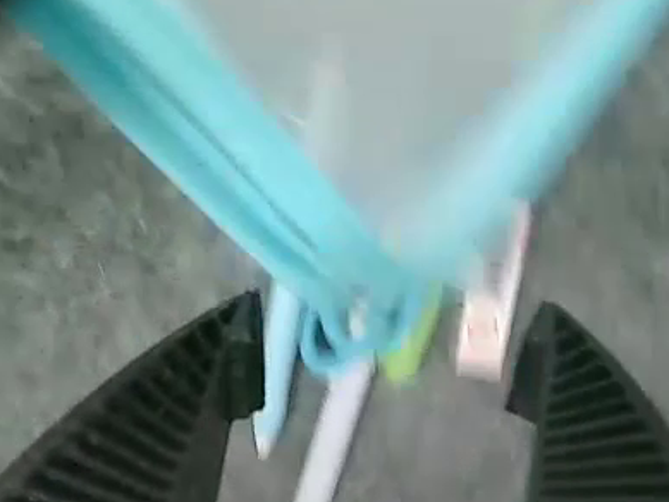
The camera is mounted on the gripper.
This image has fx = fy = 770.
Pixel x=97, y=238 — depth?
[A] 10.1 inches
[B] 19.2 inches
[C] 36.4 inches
[A] 10.1 inches
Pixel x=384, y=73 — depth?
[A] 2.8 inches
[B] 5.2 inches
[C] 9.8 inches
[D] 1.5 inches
[C] 9.8 inches
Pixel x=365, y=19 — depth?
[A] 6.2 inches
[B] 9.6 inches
[B] 9.6 inches
